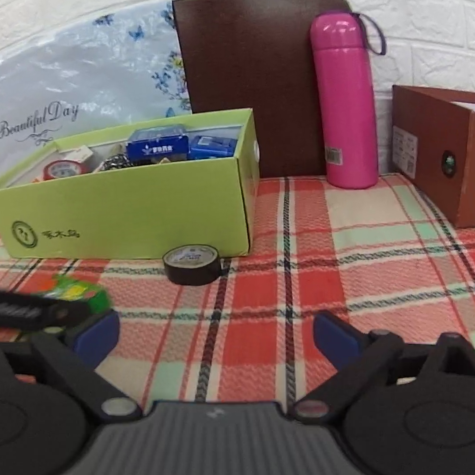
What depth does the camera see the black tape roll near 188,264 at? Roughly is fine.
roughly 26 centimetres

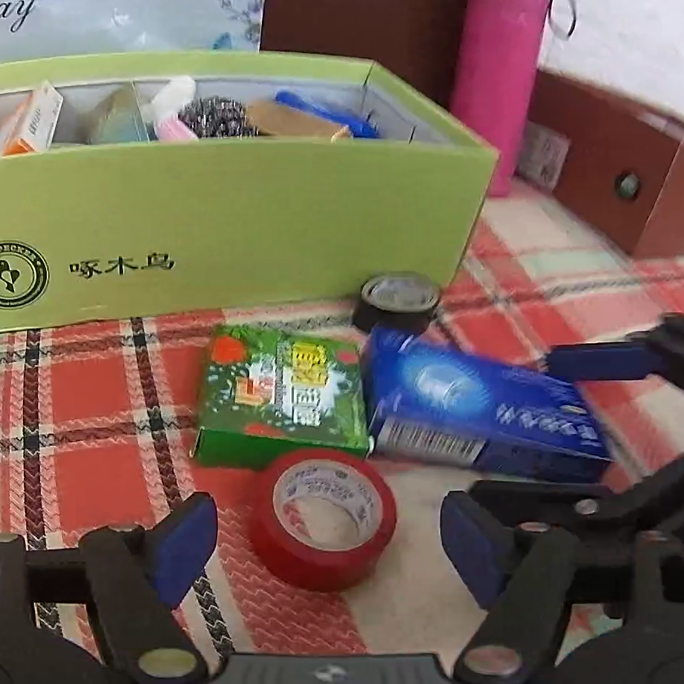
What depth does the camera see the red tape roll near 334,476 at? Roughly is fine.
roughly 19 centimetres

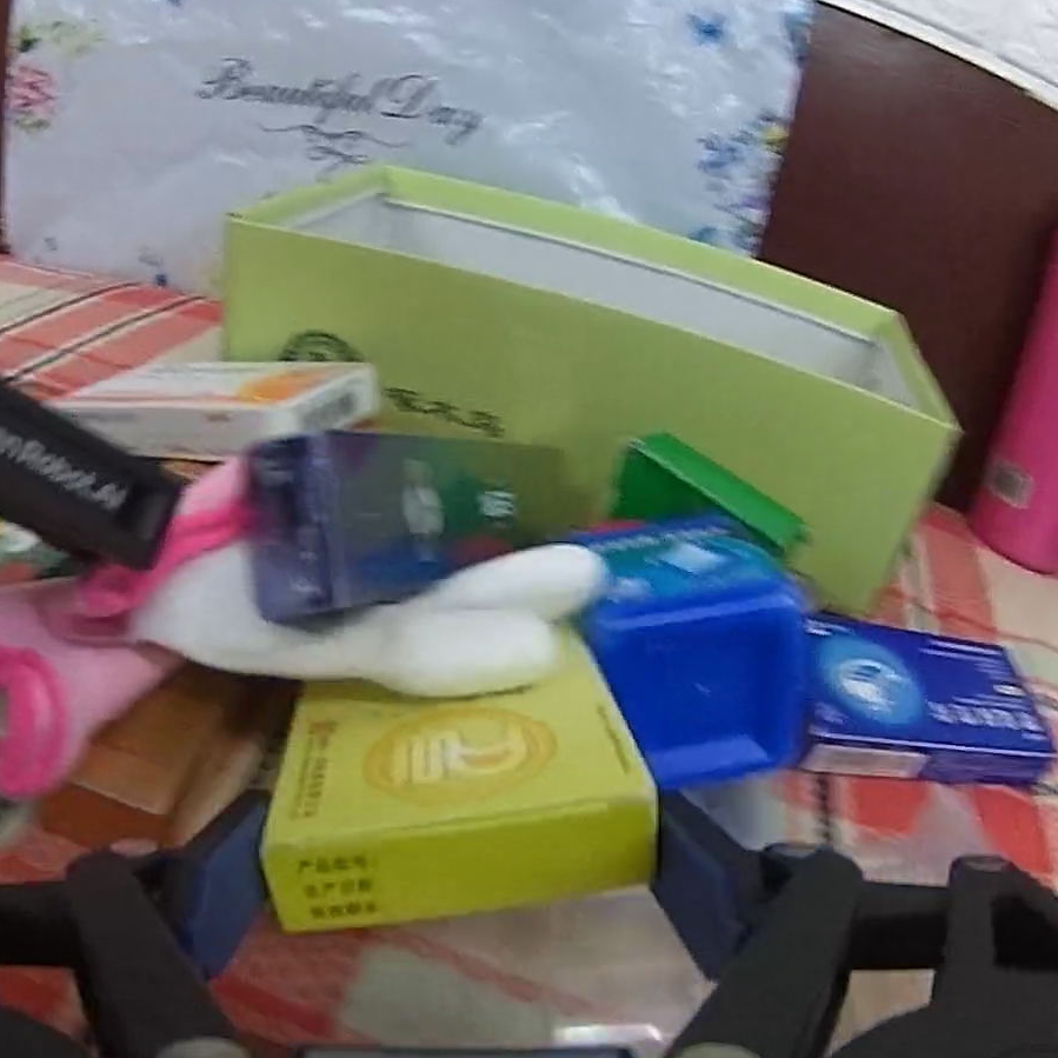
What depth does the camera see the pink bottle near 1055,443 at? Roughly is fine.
roughly 37 centimetres

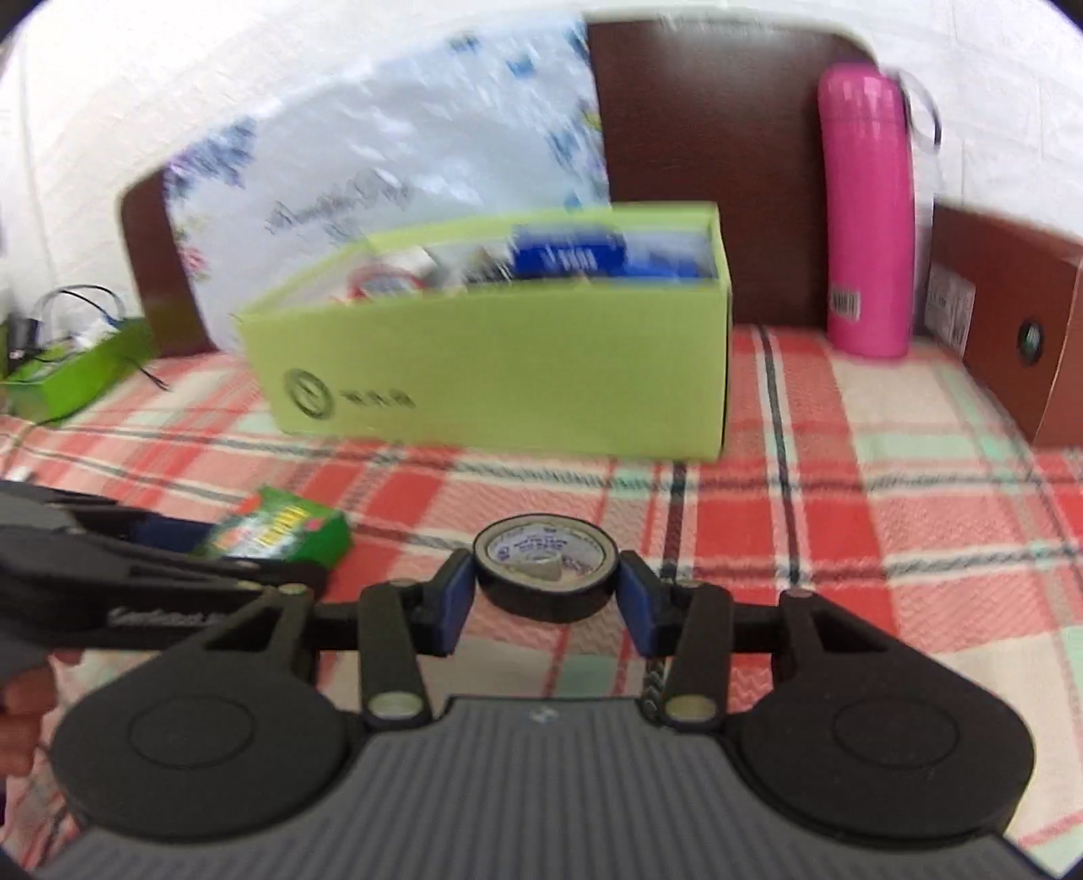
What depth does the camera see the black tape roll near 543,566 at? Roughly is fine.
roughly 13 centimetres

